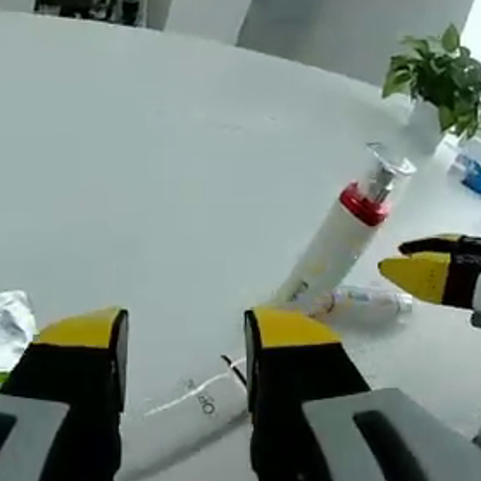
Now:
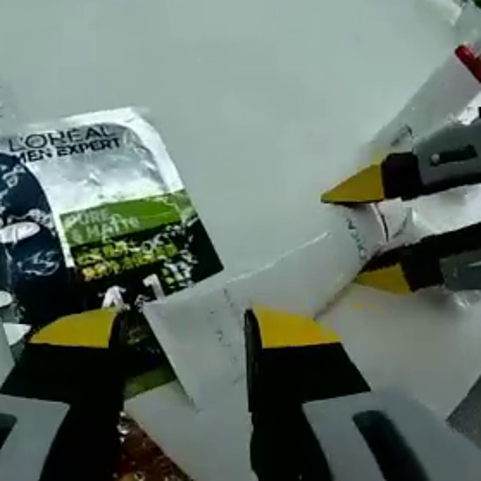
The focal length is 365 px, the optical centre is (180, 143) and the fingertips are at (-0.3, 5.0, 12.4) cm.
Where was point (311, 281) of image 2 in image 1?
[176, 432]
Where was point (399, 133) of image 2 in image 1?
[296, 287]
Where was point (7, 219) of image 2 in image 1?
out of view
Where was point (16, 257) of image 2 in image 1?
out of view
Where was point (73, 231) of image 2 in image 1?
out of view
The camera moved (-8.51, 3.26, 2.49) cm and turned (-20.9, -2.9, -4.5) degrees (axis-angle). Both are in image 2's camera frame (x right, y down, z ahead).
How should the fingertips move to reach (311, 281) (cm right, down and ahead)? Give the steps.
Same point in image 1: (176, 432)
Lens distortion: too large to triangulate
Estimated depth ≈ 18.0 cm
Right of the camera ≈ 7.1 cm
Down from the camera ≈ 7.6 cm
Offset = (right, down, depth) - fingertips = (7.1, 7.6, 18.0) - (-0.3, 5.0, 12.4) = (7.4, 2.6, 5.6) cm
Between the fingers? no
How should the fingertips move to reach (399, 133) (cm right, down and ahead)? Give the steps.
Same point in image 1: (296, 287)
Lens distortion: too large to triangulate
Estimated depth ≈ 27.8 cm
Right of the camera ≈ 19.1 cm
Down from the camera ≈ -0.8 cm
Offset = (right, down, depth) - fingertips = (19.1, -0.8, 27.8) - (-0.3, 5.0, 12.4) = (19.4, -5.8, 15.4) cm
Between the fingers? no
